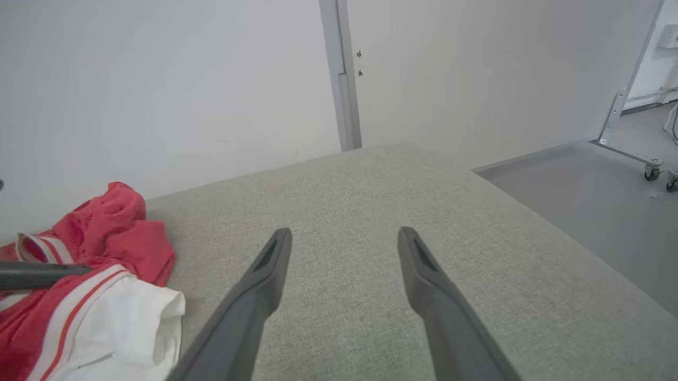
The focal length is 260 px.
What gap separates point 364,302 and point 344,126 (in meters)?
0.465

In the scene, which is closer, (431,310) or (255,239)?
(431,310)

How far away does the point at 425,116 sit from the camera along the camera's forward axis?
65.9 cm

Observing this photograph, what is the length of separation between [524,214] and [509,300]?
107mm

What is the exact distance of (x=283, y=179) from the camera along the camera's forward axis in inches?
14.28

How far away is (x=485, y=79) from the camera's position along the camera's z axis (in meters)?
0.659

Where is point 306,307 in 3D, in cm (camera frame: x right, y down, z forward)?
(-2.4, 9.0, 19.9)

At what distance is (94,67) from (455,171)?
1.896ft

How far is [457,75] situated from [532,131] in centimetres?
36.2

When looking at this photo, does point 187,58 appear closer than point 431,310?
No

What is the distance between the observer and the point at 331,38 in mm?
504

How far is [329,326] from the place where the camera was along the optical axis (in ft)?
0.607

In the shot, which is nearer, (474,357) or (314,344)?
(474,357)

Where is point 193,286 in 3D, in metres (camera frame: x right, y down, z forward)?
(-0.126, 0.085, 0.225)

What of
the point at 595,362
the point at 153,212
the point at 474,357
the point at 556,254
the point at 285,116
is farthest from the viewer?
the point at 285,116

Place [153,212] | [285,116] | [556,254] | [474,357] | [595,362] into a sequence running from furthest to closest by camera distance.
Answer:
[285,116] > [153,212] > [556,254] > [595,362] > [474,357]

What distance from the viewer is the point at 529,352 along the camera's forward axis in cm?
15.3

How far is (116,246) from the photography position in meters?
0.202

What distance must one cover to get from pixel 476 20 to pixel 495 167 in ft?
1.432

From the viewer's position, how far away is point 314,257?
236 millimetres

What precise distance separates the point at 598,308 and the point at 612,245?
1.886 feet

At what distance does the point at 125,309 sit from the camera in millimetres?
163

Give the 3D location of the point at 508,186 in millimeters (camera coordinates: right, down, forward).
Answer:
(507, -10, 765)
